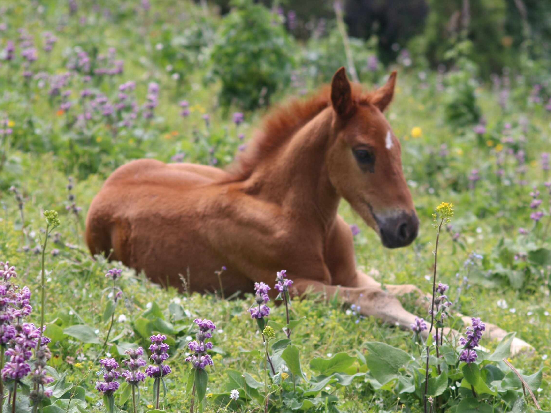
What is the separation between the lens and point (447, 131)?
15451mm

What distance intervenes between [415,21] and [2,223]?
810 inches

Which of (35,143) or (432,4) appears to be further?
(432,4)

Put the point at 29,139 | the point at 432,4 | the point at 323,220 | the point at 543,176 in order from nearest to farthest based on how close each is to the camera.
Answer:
the point at 323,220 < the point at 29,139 < the point at 543,176 < the point at 432,4

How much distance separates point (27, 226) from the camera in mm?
7848

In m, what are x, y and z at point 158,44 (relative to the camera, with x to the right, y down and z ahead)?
(-1.72, -2.39, 16.68)

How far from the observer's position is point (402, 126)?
1491 centimetres

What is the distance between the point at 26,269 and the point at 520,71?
19446 millimetres

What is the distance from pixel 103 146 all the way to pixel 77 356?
5715 mm

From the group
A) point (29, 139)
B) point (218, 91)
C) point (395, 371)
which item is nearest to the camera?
point (395, 371)

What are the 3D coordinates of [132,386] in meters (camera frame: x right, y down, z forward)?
(-0.53, 0.67, 4.17)

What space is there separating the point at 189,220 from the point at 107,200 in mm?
764

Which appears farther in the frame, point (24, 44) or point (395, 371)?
point (24, 44)

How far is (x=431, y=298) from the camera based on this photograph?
697cm

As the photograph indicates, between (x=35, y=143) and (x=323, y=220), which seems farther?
(x=35, y=143)

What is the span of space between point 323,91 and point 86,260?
2.13 meters

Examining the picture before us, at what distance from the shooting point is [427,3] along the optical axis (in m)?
25.2

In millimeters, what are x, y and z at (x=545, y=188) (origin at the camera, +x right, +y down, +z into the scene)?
(2867, -188, 12000)

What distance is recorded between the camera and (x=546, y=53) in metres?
27.9

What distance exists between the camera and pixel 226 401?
4.88m

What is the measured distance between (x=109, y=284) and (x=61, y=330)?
5.60 feet

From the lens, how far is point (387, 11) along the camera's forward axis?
26.7 meters

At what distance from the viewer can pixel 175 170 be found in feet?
29.4
